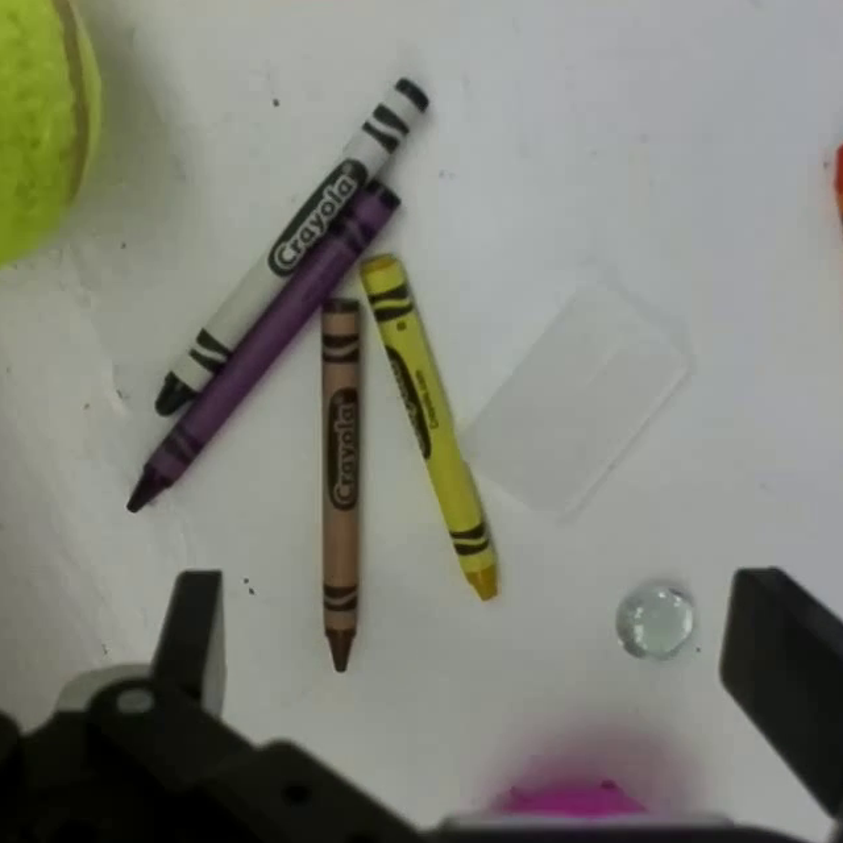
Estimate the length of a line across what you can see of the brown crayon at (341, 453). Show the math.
Real span ≈ 9.0 cm
Edges: (341, 296), (343, 671)
Span in the image = sqrt((343 - 341)^2 + (671 - 296)^2) = 375 px
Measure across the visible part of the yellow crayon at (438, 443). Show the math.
Real span ≈ 8.6 cm
Edges: (376, 256), (490, 598)
Span in the image = sqrt((490 - 376)^2 + (598 - 256)^2) = 360 px
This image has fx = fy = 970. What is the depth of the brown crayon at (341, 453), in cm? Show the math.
Depth = focal length * real span / span in the image = 970 * 9.0 / 375 = 23.3 cm
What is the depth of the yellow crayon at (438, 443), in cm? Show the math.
Depth = focal length * real span / span in the image = 970 * 8.6 / 360 = 23.2 cm
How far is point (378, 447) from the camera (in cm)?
22.4
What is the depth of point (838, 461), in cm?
23.5
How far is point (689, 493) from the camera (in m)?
0.23
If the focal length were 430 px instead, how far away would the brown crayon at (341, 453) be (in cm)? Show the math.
Depth = focal length * real span / span in the image = 430 * 9.0 / 375 = 10.3 cm
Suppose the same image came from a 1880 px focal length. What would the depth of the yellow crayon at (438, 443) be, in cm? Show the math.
Depth = focal length * real span / span in the image = 1880 * 8.6 / 360 = 44.9 cm
